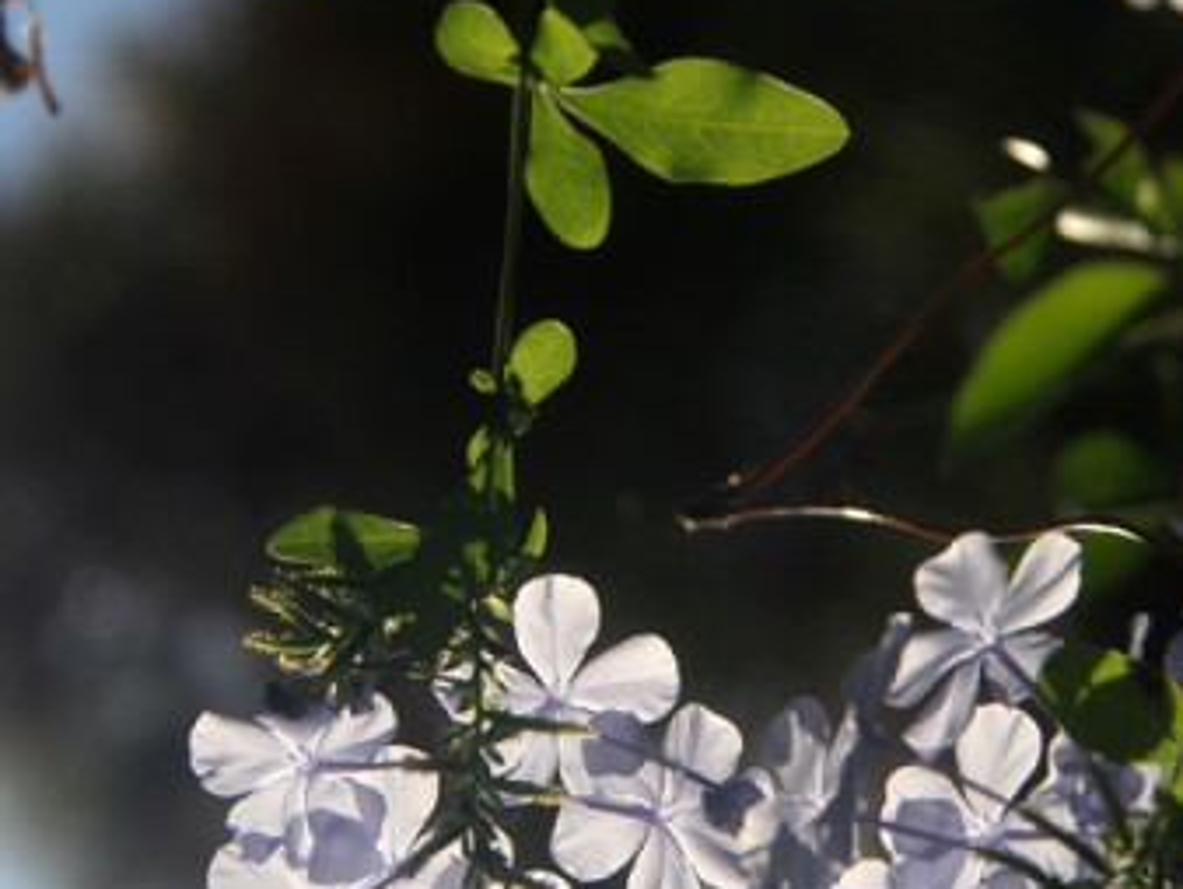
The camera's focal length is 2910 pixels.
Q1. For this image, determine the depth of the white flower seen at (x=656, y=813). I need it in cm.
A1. 34.5 cm

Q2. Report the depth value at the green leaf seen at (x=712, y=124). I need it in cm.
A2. 32.2 cm

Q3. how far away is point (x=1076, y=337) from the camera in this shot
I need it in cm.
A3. 25.9 cm

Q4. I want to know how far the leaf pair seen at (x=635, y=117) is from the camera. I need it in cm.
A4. 32.6 cm

